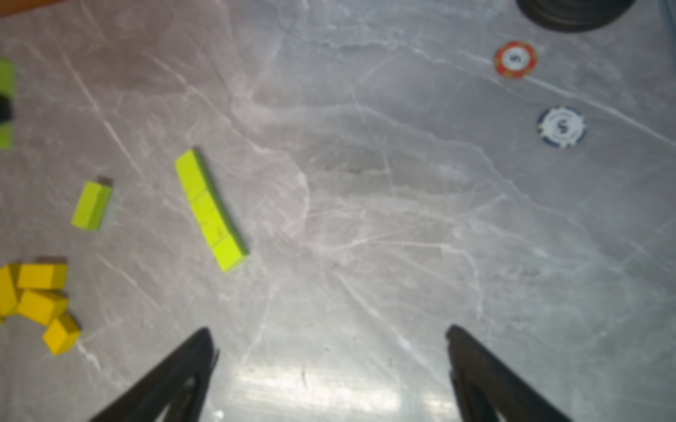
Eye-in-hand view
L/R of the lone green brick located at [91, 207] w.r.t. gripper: left
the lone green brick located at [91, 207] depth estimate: 32.6 cm
